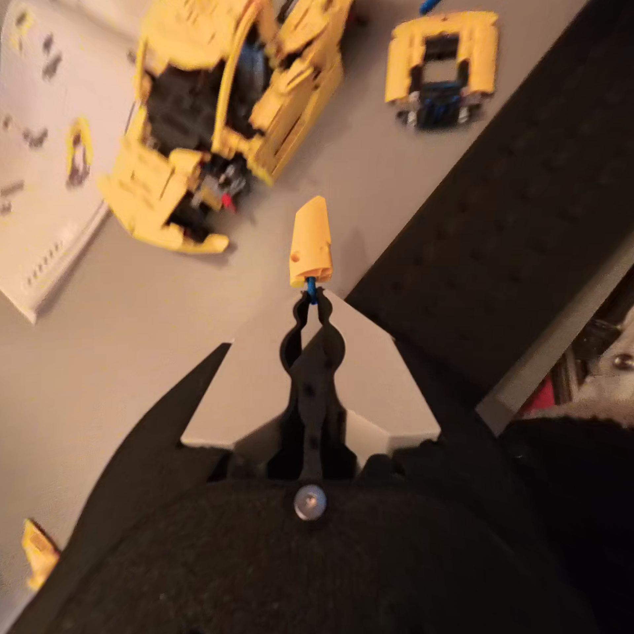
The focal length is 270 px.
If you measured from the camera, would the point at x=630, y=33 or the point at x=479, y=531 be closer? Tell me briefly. The point at x=479, y=531 is in front.
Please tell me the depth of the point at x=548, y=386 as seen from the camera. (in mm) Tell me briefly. Around 171 mm.
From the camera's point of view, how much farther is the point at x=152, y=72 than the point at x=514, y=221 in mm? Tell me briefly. The point at x=152, y=72 sits 41 mm further back.
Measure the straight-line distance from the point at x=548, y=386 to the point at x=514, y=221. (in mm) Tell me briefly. ~107 mm
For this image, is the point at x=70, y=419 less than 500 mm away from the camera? Yes
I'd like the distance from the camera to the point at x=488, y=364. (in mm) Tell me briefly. 147 mm or so.
